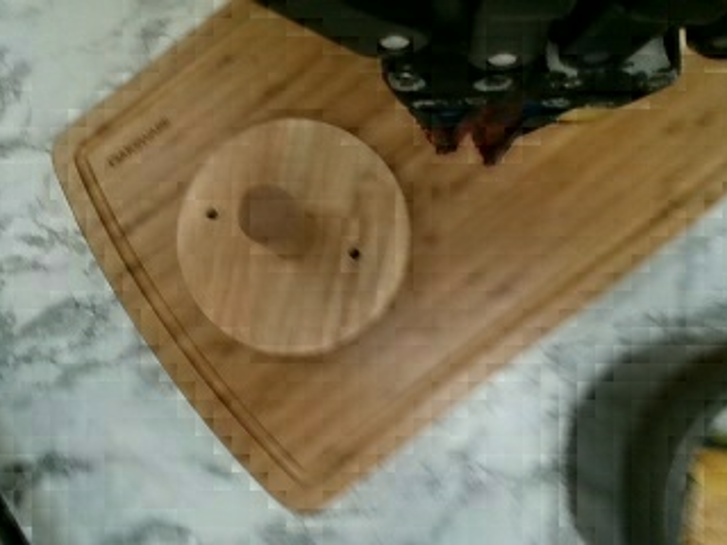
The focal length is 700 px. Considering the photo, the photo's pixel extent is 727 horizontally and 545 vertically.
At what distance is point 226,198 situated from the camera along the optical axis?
42.6cm

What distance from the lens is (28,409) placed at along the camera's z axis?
18.29 inches

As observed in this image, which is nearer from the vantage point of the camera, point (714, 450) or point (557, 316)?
point (714, 450)

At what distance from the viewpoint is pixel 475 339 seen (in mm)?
428

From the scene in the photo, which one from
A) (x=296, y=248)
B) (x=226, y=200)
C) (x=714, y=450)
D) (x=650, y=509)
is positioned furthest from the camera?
(x=226, y=200)

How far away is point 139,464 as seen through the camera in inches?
17.81

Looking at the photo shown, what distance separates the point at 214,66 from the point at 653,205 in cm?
29.3

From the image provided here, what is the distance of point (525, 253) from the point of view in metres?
0.433

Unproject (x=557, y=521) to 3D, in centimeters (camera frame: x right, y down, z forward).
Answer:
(11.6, 14.9, 42.7)

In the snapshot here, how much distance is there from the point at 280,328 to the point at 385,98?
162 mm

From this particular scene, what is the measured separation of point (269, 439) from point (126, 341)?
0.120 m

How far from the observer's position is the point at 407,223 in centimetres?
41.4

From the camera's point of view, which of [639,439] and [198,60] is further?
[198,60]

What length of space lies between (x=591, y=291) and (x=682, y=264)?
2.47 inches

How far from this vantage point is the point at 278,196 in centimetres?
35.4

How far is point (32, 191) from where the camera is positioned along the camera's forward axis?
1.592ft

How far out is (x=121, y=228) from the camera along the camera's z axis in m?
0.455

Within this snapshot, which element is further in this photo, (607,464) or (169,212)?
(169,212)

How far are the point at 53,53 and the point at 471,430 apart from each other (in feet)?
1.279

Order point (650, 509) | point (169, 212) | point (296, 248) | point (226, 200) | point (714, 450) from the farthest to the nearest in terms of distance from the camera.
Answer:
point (169, 212) > point (226, 200) > point (296, 248) > point (714, 450) > point (650, 509)

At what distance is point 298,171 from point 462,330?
0.139 meters

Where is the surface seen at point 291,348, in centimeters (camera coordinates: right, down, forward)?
(-4.2, 4.5, 41.1)

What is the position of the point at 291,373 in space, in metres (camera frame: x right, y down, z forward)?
(-0.044, 0.063, 0.433)
